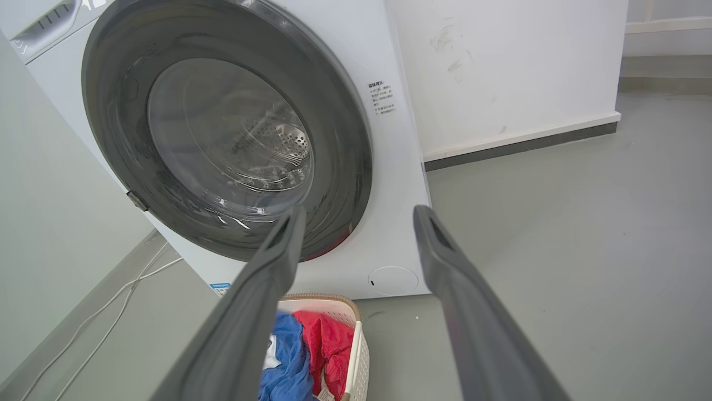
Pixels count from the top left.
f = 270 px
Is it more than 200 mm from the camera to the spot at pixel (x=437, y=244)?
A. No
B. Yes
A
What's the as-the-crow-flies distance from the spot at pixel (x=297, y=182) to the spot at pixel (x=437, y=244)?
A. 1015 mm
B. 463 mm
B
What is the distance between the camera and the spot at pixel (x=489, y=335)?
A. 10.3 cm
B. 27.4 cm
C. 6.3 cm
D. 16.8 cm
C
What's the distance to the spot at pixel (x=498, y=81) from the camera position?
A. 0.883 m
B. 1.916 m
A
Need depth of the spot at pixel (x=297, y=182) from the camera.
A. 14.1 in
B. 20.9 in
B
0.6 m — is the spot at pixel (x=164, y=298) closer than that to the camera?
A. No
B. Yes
A
